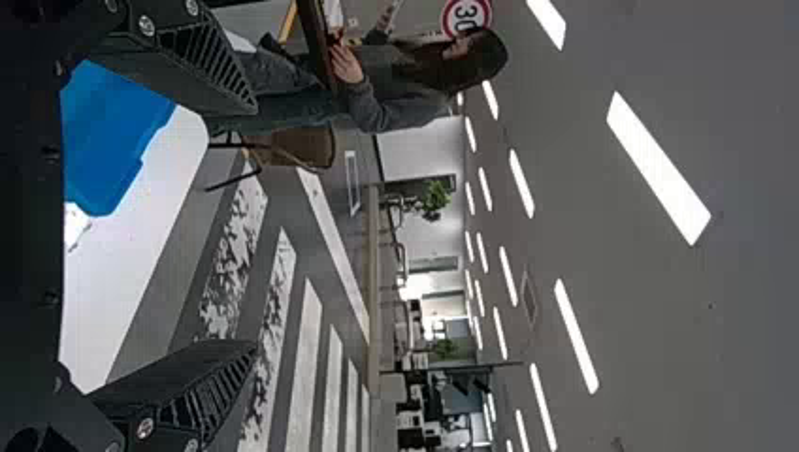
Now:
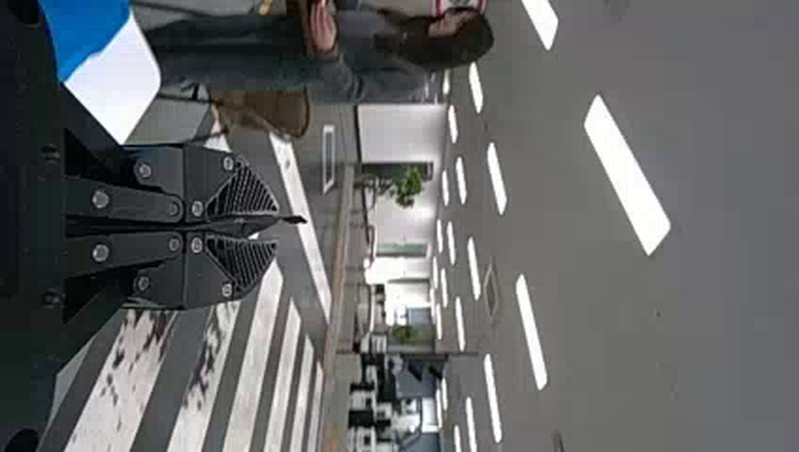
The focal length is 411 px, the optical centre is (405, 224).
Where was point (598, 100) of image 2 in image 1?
[617, 96]
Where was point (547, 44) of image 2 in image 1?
[558, 44]
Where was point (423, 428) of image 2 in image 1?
[473, 443]
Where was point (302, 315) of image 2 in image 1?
[342, 338]
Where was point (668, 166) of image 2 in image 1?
[699, 154]
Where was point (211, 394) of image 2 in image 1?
[266, 425]
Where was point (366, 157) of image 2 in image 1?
[388, 176]
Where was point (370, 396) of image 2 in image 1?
[417, 415]
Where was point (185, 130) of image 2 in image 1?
[219, 176]
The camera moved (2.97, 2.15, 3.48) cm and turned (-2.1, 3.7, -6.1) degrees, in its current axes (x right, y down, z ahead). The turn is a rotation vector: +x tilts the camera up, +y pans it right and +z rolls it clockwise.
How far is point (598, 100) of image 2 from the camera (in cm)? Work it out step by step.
Same point in image 1: (617, 96)
Lens distortion: small
With the camera's turn undone = (617, 96) rotated by (2.1, -3.7, 6.1) degrees = (599, 105)
Disparity in y = 105 - 100 = 5 px, too small to triangulate
Depth ≈ 302.3 cm
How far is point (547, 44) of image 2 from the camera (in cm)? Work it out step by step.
Same point in image 1: (558, 44)
Lens distortion: small
With the camera's turn undone = (558, 44) rotated by (2.1, -3.7, 6.1) degrees = (549, 46)
Disparity in x = 549 - 547 = 2 px, too small to triangulate
Depth ≈ 422.1 cm
